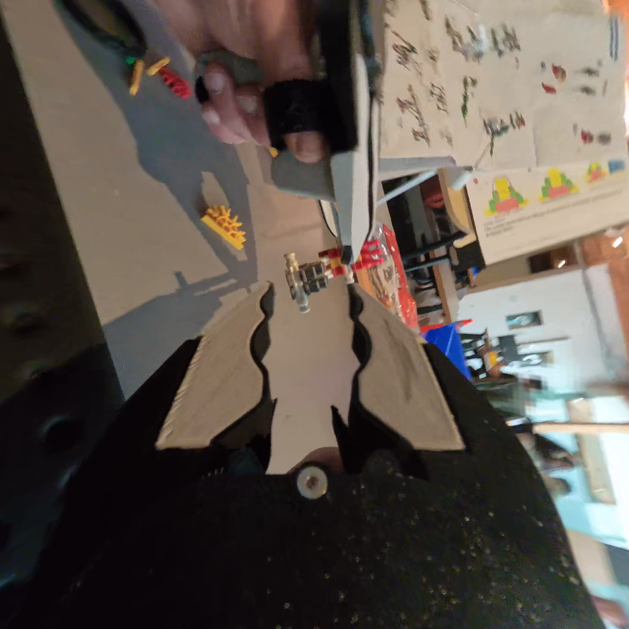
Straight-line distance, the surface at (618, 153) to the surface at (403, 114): 14.1 in.
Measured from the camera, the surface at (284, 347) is 9.9 in away.
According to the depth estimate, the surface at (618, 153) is 14.4 in from the camera.
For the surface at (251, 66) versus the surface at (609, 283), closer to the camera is the surface at (251, 66).
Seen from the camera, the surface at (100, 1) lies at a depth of 6.6 in.
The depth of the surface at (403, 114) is 9.7 in.
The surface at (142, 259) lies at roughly 6.3 in from the camera.
